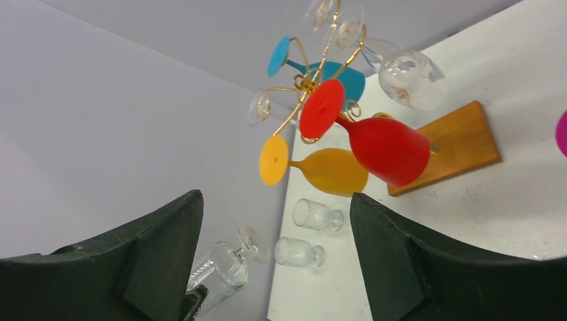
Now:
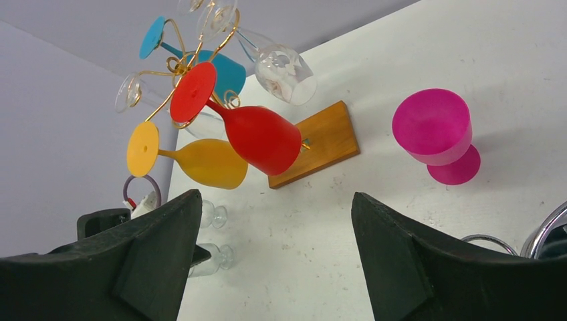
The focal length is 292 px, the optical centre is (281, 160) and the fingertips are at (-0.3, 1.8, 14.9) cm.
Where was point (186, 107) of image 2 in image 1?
[315, 124]
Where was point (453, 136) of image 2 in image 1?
out of view
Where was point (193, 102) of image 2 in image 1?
[321, 119]
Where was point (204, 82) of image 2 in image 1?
[332, 100]
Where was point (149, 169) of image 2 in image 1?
[279, 179]
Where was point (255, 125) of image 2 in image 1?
[381, 137]
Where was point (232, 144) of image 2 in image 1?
[356, 155]
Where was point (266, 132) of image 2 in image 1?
[392, 144]
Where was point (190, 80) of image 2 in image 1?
[317, 97]
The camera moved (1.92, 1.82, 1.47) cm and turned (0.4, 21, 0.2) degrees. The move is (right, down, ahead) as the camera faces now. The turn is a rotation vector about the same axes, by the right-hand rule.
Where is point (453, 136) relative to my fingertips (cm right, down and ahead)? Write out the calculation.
In image 1: out of view, so can't triangulate
Depth ≈ 32.0 cm
Right of the camera ≈ 19.1 cm
Down from the camera ≈ -2.7 cm
Offset = (right, down, depth) - fingertips = (19.1, -2.7, 32.0) - (-0.3, 1.8, 14.9) = (19.4, -4.5, 17.1) cm
Between the fingers? no
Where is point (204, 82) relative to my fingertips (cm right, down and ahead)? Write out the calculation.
In image 1: (332, 100)
Lens distortion: small
Corrected for the turn = (332, 100) rotated by (-0.4, -21, -0.2) degrees = (224, 102)
Parallax in x = 224 - 204 = 20 px
Pixels from centre = 224 - 281 = -57 px
Depth = (focal length × move right - pixels from centre × move ahead) / parallax = (292 × 1.92 - (-57) × 1.47) / 20 = (560.64 - (-83.79)) / 20 = 644.43 / 20 = 32.2 cm
Right of the camera = (x - centre x) × depth / focal length = (204 - 281) × 32.2 / 292 = -8.5 cm
Down from the camera = (y - centre y) × depth / focal length = (82 - 160) × 32.2 / 292 = -8.6 cm
Offset = (right, down, depth) - fingertips = (-8.5, -8.6, 32.2) - (-0.3, 1.8, 14.9) = (-8.2, -10.4, 17.3) cm
Between the fingers? no
